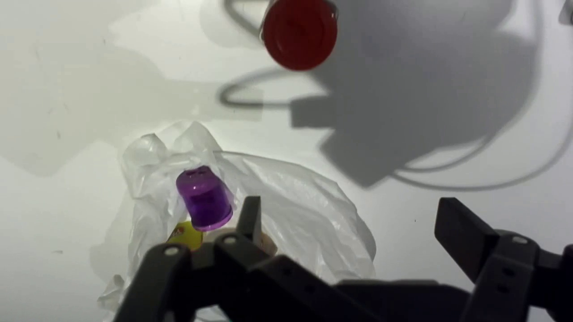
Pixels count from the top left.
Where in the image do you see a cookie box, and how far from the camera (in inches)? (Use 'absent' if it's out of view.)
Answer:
absent
